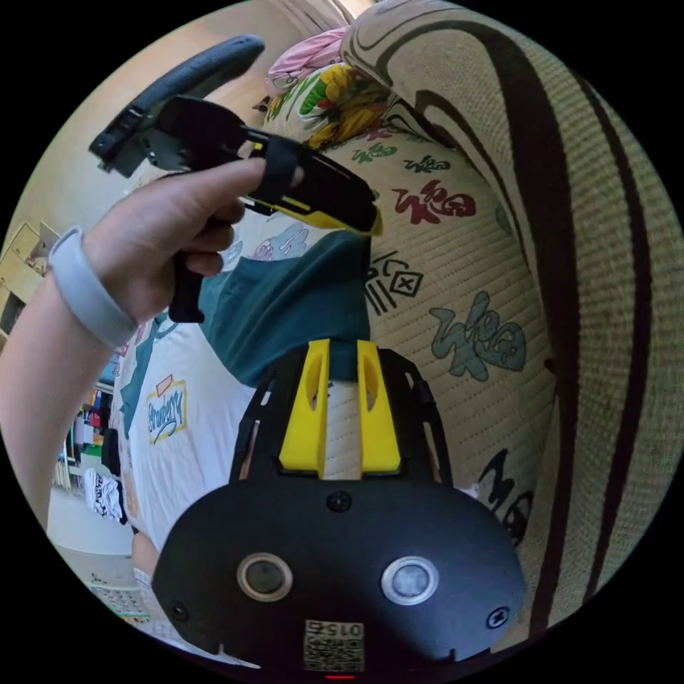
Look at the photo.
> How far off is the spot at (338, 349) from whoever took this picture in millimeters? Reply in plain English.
Looking through the camera, the spot at (338, 349) is about 168 millimeters away.
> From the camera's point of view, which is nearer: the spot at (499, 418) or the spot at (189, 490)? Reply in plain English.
For the spot at (499, 418) versus the spot at (189, 490), closer to the camera is the spot at (499, 418).
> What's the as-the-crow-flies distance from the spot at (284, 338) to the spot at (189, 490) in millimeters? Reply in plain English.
From the spot at (284, 338) to the spot at (189, 490) it is 257 millimeters.
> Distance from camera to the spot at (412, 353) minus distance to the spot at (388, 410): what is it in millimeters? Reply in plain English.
The distance from the camera to the spot at (412, 353) exceeds that to the spot at (388, 410) by 79 millimeters.
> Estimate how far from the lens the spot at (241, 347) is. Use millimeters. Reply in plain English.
From the viewpoint of this photo, the spot at (241, 347) is 209 millimeters away.
